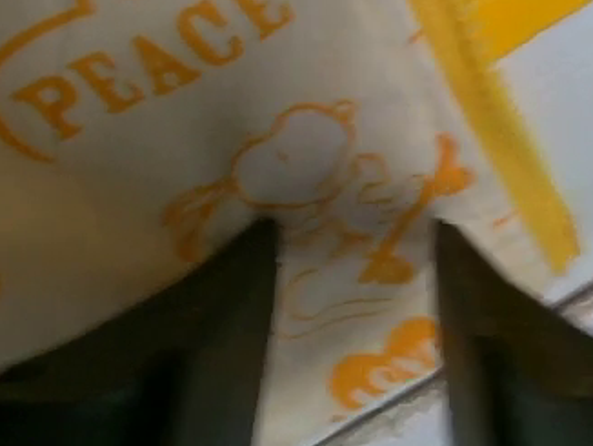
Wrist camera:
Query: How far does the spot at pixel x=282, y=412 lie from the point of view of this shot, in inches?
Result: about 7.0 in
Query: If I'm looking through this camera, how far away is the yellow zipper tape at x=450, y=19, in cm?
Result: about 11.5 cm
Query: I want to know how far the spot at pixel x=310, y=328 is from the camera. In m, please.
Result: about 0.163 m
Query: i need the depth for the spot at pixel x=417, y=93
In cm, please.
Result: about 12.5 cm
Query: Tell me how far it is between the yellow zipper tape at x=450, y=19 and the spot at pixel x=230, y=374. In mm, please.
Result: about 66 mm
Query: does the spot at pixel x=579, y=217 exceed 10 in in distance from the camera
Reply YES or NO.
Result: NO
